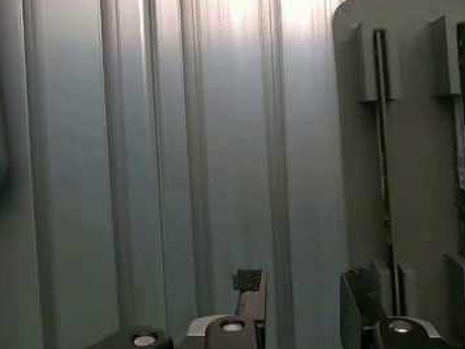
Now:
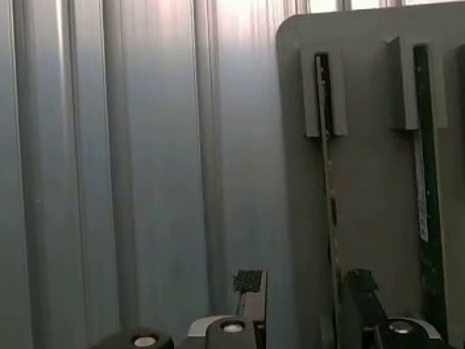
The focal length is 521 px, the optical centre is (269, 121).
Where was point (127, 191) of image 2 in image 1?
[202, 154]
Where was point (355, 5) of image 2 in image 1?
out of view
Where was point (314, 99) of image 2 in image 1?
[372, 69]
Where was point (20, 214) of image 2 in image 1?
[107, 175]
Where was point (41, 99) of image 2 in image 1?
[125, 74]
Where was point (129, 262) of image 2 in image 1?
[204, 216]
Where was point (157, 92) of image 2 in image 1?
[228, 67]
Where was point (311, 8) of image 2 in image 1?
out of view
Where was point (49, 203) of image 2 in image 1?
[133, 165]
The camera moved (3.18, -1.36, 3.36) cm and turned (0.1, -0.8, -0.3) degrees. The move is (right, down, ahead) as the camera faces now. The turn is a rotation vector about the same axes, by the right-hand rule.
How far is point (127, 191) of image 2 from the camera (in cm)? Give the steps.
Match in image 1: (202, 154)
Lens distortion: small
Without the rotation = (202, 154) rotated by (-0.1, 0.8, 0.3) degrees = (209, 155)
Parallax in x = 209 − 127 = 82 px
Pixels from centre = 209 − 269 = -60 px
Depth = (focal length × move right − pixels from centre × move ahead) / parallax = (521 × 3.18 − (-60) × 3.36) / 82 = (1656.78 − (-201.6)) / 82 = 1858.38 / 82 = 22.7 cm
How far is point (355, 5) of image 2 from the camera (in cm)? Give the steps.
Match in image 1: out of view, so can't triangulate
Depth by eye ≈ 22.0 cm
